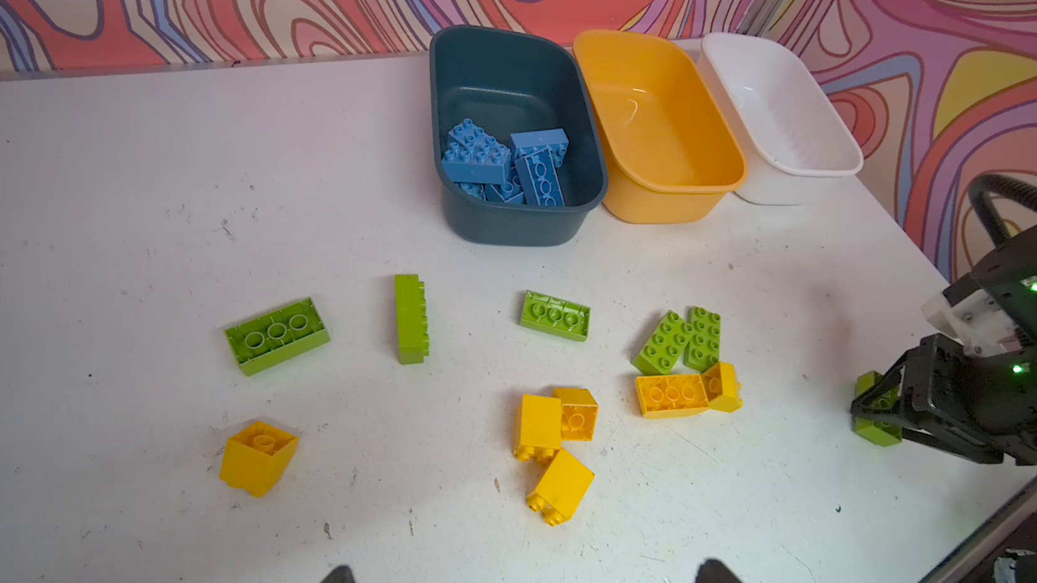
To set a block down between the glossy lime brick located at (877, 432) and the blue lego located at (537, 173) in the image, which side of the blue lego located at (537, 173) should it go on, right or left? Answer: right
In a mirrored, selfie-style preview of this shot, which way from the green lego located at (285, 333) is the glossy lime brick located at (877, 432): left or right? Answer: left
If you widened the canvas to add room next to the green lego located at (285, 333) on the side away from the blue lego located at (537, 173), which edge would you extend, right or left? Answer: left
